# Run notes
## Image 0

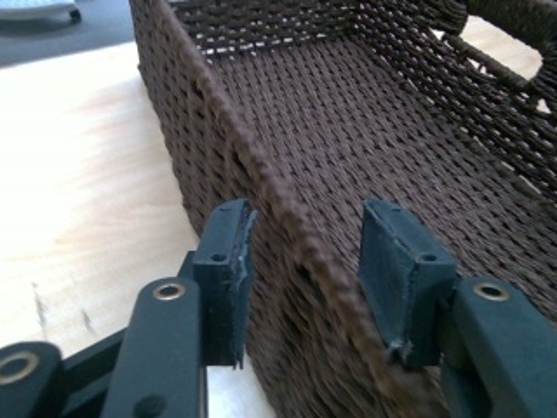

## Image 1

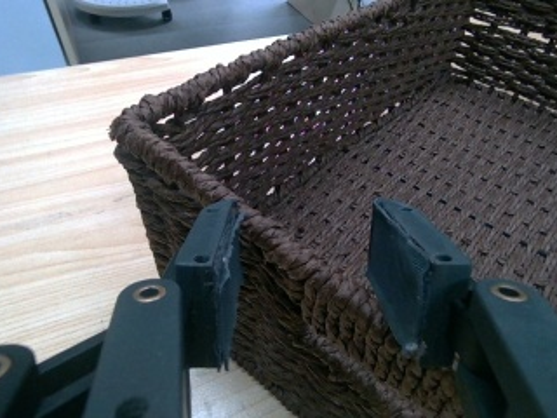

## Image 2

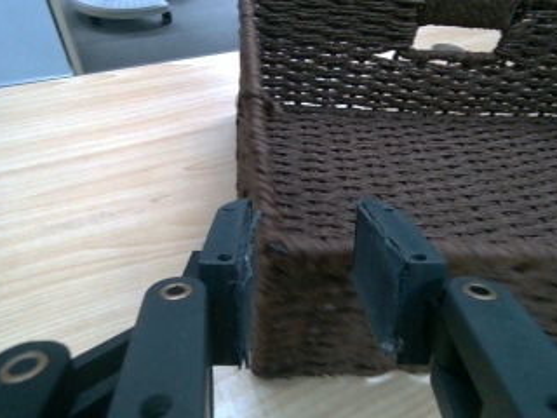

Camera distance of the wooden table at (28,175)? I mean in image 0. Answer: Approximately 10.7 inches.
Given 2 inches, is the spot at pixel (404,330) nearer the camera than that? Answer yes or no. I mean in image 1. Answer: No.
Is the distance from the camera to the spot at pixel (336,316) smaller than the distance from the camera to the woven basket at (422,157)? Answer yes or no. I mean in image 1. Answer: Yes.
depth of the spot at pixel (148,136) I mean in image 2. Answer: Approximately 13.5 inches.
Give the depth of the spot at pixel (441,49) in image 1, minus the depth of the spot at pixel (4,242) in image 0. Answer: 4.8 inches.
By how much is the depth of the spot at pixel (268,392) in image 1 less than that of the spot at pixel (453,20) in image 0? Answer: 5.5 inches.
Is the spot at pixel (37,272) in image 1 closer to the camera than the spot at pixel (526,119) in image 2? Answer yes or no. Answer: Yes.
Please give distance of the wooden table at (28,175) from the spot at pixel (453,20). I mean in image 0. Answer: Approximately 14.6 inches.
